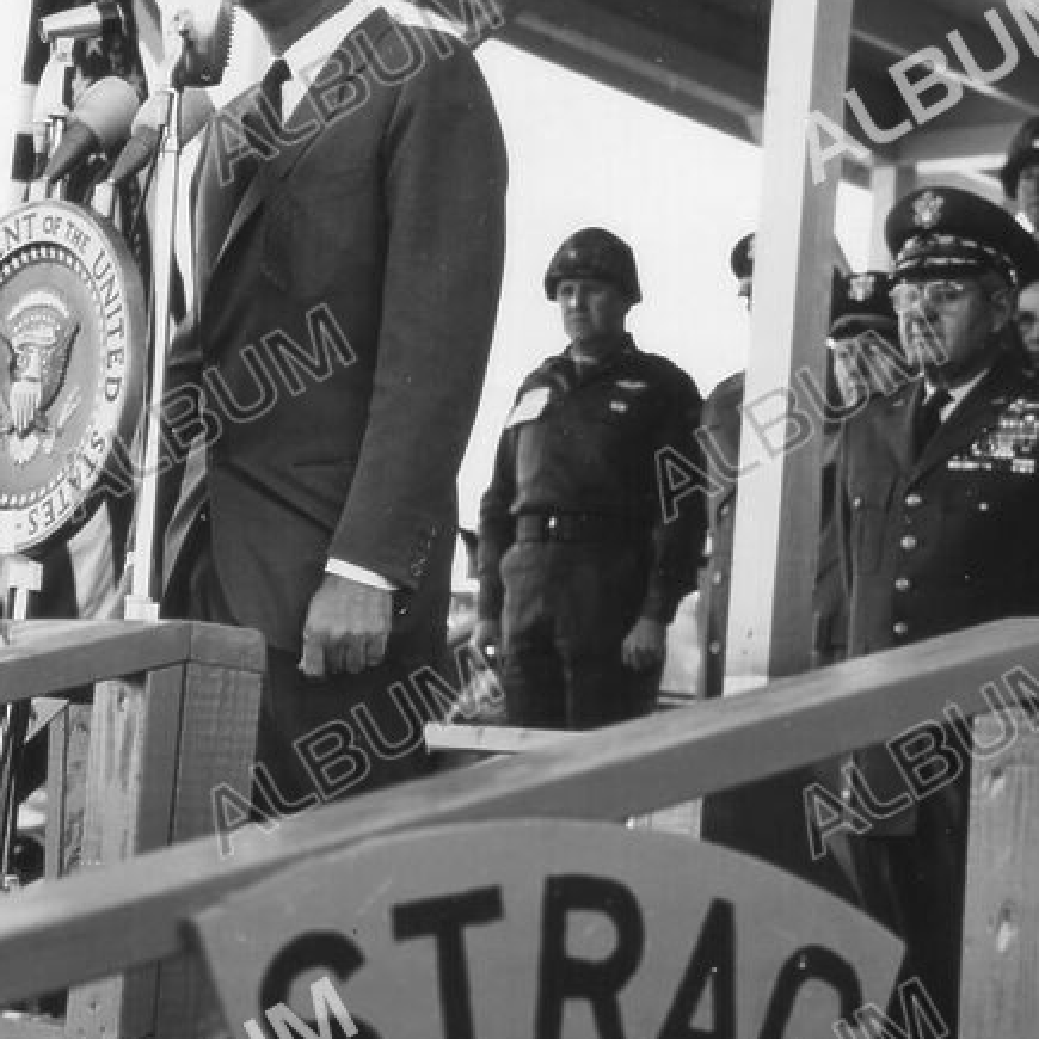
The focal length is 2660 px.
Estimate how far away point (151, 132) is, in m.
3.23
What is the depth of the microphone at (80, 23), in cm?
383.4
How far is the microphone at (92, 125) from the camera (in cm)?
357.4
